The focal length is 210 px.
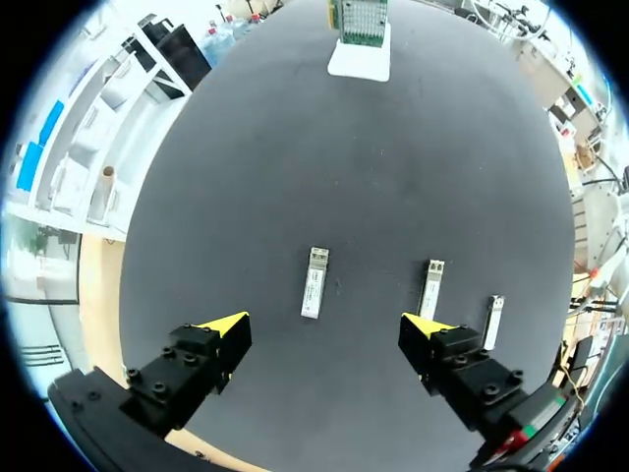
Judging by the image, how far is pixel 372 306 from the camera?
15.9 centimetres

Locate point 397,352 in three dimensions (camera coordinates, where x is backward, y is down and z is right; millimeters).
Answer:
(-150, 95, 62)

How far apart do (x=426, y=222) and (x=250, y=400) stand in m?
0.240

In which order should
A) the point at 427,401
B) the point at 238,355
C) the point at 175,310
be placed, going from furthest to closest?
the point at 175,310, the point at 427,401, the point at 238,355

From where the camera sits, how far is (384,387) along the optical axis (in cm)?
14.4

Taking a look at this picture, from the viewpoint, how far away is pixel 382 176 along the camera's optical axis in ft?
0.579

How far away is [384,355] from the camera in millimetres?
150

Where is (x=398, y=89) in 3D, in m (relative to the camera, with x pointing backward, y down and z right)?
(-0.194, -0.186, 0.092)

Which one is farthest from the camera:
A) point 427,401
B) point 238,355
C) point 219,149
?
point 219,149

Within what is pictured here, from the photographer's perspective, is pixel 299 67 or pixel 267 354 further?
pixel 299 67

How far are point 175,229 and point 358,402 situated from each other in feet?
0.838

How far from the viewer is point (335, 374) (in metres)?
0.151

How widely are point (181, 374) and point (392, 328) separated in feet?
0.503

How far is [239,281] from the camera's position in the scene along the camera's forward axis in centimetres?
17.1

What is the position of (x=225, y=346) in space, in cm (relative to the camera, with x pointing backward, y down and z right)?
(-7.4, 4.6, -4.3)

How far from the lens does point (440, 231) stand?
16.4 centimetres

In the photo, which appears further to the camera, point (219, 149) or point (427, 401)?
point (219, 149)

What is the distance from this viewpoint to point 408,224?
16.7 cm

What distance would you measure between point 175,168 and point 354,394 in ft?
1.042

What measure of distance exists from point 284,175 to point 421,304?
6.55 inches

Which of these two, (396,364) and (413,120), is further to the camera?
(413,120)

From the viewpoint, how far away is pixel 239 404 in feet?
0.489

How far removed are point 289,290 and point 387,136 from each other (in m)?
0.175
